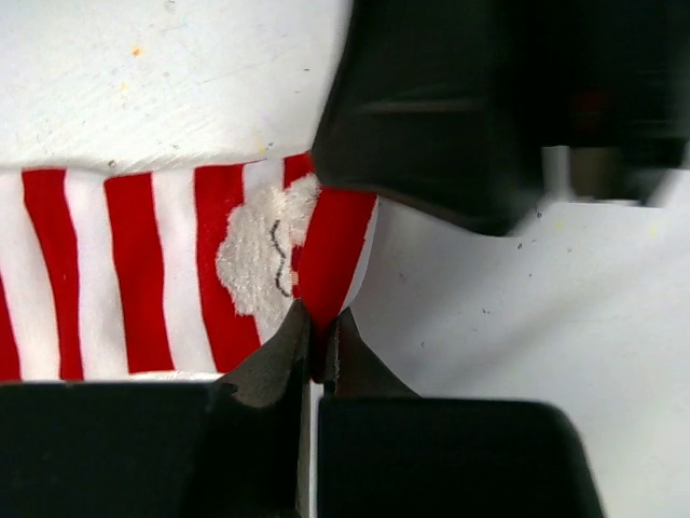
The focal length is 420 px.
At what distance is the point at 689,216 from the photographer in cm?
18.0

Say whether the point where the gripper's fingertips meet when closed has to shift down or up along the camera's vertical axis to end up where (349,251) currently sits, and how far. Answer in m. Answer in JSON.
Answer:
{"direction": "up", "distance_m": 0.021}

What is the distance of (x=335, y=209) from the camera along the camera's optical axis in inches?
5.63

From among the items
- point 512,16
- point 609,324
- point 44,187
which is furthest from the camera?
point 609,324

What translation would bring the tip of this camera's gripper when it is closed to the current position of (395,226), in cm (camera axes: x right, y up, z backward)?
(2.7, 3.2, -2.3)

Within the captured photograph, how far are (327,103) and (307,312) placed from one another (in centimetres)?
6.2

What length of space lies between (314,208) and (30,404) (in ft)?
0.406

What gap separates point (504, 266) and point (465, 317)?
0.027 metres

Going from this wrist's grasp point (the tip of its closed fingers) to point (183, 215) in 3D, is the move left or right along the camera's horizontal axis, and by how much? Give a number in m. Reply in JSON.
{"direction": "left", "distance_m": 0.055}

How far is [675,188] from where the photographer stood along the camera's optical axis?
178 mm

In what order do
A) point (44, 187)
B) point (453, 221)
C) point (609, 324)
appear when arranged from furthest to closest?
point (609, 324), point (44, 187), point (453, 221)

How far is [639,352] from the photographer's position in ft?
0.604

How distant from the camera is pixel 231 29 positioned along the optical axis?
0.527ft

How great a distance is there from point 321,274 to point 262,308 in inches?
1.24

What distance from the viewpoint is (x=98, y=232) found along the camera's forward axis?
160mm

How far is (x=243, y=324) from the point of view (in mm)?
162

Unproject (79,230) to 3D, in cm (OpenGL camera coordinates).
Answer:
(-10.1, 1.2, -15.9)

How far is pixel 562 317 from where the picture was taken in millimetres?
180

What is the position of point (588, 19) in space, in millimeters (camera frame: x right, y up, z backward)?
(37, 37, -63)

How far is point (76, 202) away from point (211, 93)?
66mm

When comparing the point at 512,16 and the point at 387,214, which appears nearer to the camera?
the point at 512,16

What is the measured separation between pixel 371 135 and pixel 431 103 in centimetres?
2.3

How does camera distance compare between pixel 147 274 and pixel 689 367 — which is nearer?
pixel 147 274

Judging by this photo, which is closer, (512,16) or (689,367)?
(512,16)

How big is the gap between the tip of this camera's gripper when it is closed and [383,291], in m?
0.034

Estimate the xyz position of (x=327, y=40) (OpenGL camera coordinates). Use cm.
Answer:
(-0.6, 8.6, -16.3)

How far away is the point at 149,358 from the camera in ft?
0.538
